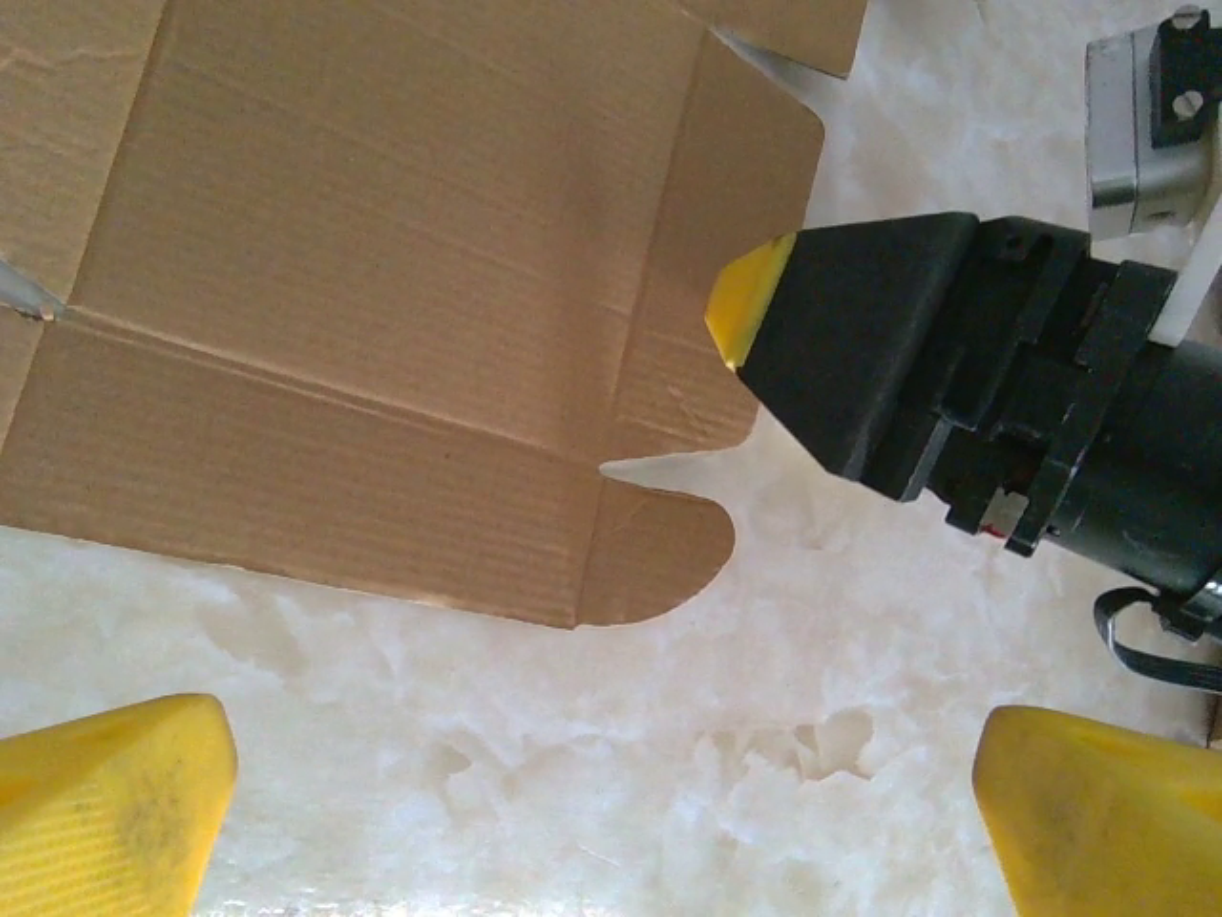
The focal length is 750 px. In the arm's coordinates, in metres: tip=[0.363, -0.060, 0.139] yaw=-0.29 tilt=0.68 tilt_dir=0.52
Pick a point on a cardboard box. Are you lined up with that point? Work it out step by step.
Cardboard box: pixel (384, 256)
Going straight down, the gripper lands at: (376, 598)
Offset right in the picture ~ 0.000 m
Offset up in the picture ~ 0.092 m
Picture right, in the arm's axes = (cos(yaw), sin(yaw)) = (cos(-0.29), sin(-0.29)) = (0.958, -0.286)
Picture up, in the arm's axes = (-sin(yaw), cos(yaw)) = (0.286, 0.958)
Move = offset right * picture right + offset up * picture up = 0.000 * (0.958, -0.286) + 0.092 * (0.286, 0.958) = (0.026, 0.088) m
New position = tip + move = (0.363, -0.060) + (0.026, 0.088) = (0.389, 0.028) m
Distance to move = sqrt(0.026**2 + 0.088**2) = 0.092 m
Lined up (within 0.02 m)? 0.092 >= 0.02, so no
